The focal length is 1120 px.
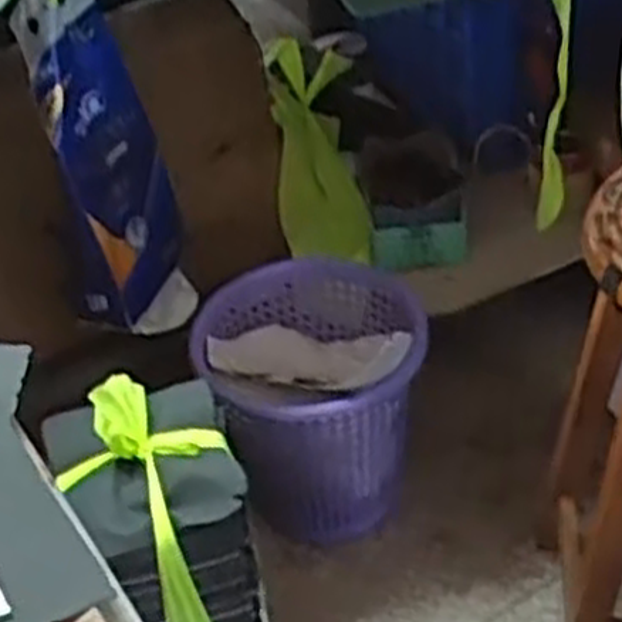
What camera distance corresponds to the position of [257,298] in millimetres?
1533

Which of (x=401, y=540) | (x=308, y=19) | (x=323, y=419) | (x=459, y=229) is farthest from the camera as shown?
(x=308, y=19)

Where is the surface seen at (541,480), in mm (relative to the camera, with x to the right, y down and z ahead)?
(308, 227, 1480)

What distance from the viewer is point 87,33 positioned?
4.595 ft

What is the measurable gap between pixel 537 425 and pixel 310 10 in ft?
5.243

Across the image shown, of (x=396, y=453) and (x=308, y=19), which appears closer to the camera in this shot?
(x=396, y=453)

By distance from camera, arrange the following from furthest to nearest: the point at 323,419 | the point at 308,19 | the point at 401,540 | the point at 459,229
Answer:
1. the point at 308,19
2. the point at 459,229
3. the point at 401,540
4. the point at 323,419

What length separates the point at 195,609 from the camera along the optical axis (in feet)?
3.383

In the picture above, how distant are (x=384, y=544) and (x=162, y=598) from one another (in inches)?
19.29

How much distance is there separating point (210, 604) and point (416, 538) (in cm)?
46.9

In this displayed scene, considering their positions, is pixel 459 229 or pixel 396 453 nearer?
pixel 396 453

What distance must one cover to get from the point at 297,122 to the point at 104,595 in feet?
5.251

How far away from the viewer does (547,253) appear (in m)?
1.517

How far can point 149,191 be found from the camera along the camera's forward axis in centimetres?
156.5

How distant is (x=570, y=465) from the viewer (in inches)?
50.00

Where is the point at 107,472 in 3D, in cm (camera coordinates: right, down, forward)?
(-19.4, 15.3, 105.3)

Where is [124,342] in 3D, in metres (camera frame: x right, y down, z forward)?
(-0.253, 0.044, 1.512)

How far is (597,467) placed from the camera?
4.266ft

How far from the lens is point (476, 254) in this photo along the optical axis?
5.249ft

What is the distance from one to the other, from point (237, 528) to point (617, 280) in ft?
1.305

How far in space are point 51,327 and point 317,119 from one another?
0.608 metres

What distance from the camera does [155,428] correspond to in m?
1.097

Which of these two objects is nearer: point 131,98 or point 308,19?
point 131,98
